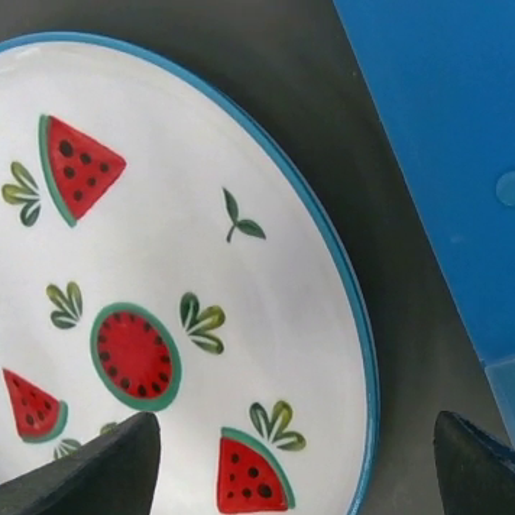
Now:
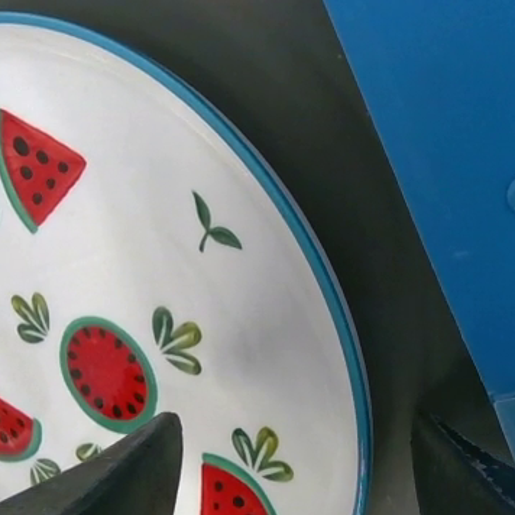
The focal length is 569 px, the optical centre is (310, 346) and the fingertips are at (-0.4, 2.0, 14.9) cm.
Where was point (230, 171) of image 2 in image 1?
[257, 168]
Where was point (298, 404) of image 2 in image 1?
[312, 378]
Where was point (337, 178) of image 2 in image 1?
[352, 177]
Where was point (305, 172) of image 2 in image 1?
[323, 172]
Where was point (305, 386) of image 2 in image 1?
[319, 361]
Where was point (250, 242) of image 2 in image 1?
[274, 232]
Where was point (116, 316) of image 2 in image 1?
[146, 301]
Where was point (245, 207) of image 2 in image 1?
[270, 201]
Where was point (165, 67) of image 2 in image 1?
[201, 76]
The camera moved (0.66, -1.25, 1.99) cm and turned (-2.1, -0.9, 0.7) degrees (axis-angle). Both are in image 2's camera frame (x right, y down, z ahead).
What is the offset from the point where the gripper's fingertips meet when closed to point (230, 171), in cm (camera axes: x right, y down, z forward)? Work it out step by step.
In image 1: (257, 168)
Lens distortion: small
Without the rotation = (257, 168) rotated by (2.1, 0.9, -0.7) degrees = (263, 146)
Shift in x = 263 − 230 = 33 px
Pixels from centre = 263 − 310 = -47 px
Depth = (focal length × move right − pixels from centre × move ahead) / shift = (569 × 0.66 − (-47) × 1.99) / 33 = (375.54 − (-93.53)) / 33 = 469.07 / 33 = 14.2 cm
Right of the camera = (x − centre x) × depth / focal length = (230 − 310) × 14.2 / 569 = -2.0 cm
Down from the camera = (y − centre y) × depth / focal length = (171 − 346) × 14.2 / 569 = -4.4 cm
From the fingertips = (right, down, depth) − fingertips = (-2.0, -4.4, 14.2) − (-0.4, 2.0, 14.9) = (-1.6, -6.4, -0.7) cm
Would closing now pinch that exact spot? no
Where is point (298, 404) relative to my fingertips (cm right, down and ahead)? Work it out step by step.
In image 1: (312, 378)
Lens distortion: small
Without the rotation = (312, 378) rotated by (2.1, 0.9, -0.7) degrees = (321, 357)
Shift in y = 357 − 404 = -47 px
Pixels from centre = 357 − 346 = 11 px
Depth = (focal length × move down − pixels from centre × move ahead) / shift = (569 × (-1.25) − 11 × 1.99) / (-47) = (-711.25 − 21.89) / (-47) = -733.14 / (-47) = 15.6 cm
Right of the camera = (x − centre x) × depth / focal length = (298 − 310) × 15.6 / 569 = -0.3 cm
Down from the camera = (y − centre y) × depth / focal length = (404 − 346) × 15.6 / 569 = 1.6 cm
From the fingertips = (right, down, depth) − fingertips = (-0.3, 1.6, 15.6) − (-0.4, 2.0, 14.9) = (0.1, -0.4, 0.7) cm
Would closing now pinch that exact spot? maybe
